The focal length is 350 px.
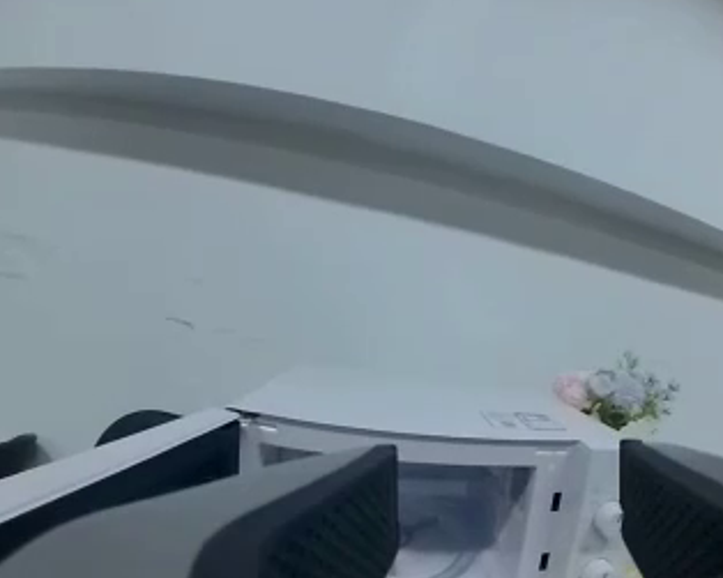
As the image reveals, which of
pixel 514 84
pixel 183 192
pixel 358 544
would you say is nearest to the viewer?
pixel 358 544

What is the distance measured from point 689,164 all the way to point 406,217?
2.678 feet

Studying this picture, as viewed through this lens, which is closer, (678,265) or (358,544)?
(358,544)

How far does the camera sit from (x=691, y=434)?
2.335ft

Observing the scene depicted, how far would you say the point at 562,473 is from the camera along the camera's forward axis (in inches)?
12.17

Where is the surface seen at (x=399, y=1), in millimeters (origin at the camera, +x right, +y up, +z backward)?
(36, 715, -739)

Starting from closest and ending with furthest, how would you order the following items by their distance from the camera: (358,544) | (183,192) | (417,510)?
(358,544), (417,510), (183,192)

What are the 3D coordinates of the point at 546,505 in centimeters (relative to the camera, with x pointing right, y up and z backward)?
(18.3, -24.6, -30.9)

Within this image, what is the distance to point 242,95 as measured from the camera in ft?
2.563

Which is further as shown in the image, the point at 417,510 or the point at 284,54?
the point at 284,54

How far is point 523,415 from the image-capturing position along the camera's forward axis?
398 mm

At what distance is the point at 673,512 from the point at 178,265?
3.208ft

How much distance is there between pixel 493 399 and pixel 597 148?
0.650 meters

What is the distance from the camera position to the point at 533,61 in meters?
0.695

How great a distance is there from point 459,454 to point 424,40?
2.798ft

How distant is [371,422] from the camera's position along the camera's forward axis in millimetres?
348

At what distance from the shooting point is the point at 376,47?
0.724 meters

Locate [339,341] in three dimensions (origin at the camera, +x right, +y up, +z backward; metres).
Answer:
(-0.052, -0.120, -0.828)

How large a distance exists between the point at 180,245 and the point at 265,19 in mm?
565

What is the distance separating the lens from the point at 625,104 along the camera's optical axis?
66.6 cm

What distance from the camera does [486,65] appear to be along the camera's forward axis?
0.701m

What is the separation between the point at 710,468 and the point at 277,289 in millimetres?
851
